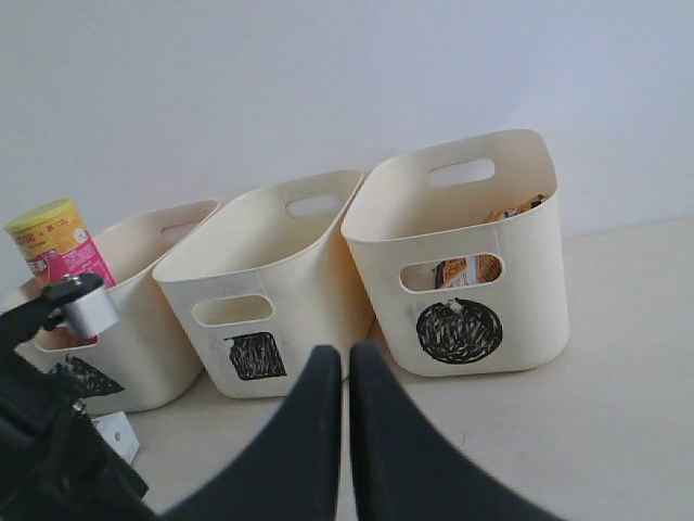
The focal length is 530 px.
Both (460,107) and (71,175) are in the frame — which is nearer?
(460,107)

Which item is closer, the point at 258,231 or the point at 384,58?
the point at 384,58

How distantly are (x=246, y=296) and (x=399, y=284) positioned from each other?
14.8cm

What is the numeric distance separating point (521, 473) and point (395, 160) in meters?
0.359

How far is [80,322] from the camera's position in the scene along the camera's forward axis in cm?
33.8

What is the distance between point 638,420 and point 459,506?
371mm

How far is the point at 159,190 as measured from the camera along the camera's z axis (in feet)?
2.342

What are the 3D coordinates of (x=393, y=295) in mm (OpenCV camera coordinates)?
(39, 47, 435)

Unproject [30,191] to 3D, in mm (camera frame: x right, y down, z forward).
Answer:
(-440, -64, 756)

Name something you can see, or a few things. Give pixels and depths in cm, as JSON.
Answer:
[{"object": "triangle bin", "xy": [141, 338], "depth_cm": 52.3}, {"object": "canister", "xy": [61, 243], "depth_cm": 55.9}]

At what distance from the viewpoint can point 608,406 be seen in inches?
15.24

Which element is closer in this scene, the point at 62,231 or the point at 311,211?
the point at 62,231

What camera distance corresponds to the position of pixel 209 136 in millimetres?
664

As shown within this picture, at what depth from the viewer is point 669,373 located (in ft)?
1.305

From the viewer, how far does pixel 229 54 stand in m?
0.614

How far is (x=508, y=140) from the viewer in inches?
22.64

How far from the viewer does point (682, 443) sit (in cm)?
34.1

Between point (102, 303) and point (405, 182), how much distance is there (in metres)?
0.373
